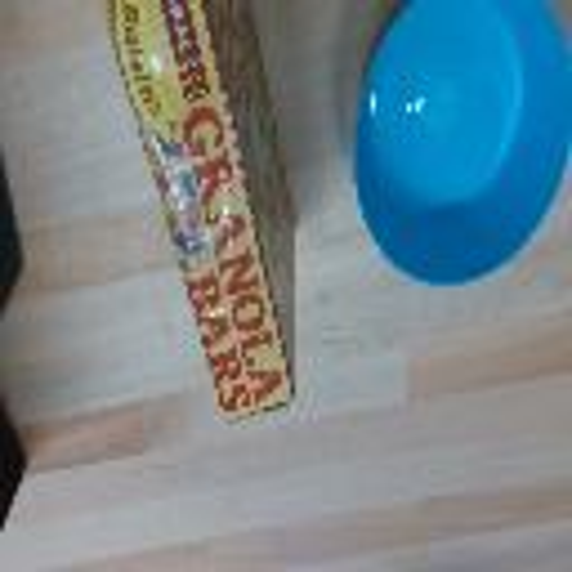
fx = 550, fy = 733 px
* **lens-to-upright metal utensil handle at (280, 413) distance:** upright metal utensil handle not found
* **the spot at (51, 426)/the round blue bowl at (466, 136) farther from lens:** the spot at (51, 426)
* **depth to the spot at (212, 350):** 245 millimeters
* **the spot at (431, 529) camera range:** 451 millimeters
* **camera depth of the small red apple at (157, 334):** can't see any small red apple
